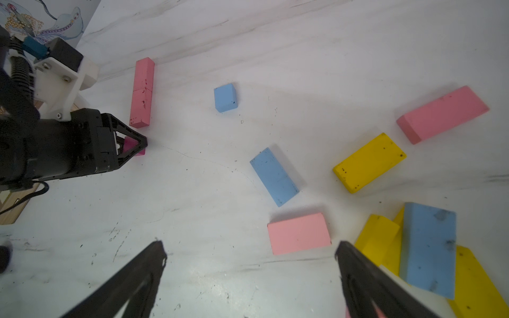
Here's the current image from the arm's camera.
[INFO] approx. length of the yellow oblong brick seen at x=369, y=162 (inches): 2.5
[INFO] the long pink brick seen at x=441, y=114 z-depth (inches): 6.8
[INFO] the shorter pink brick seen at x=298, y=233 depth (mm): 185
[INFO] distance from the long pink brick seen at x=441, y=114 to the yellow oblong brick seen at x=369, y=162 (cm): 7.9
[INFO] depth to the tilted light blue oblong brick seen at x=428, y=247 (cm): 14.1
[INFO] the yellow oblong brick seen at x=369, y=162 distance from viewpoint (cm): 18.1
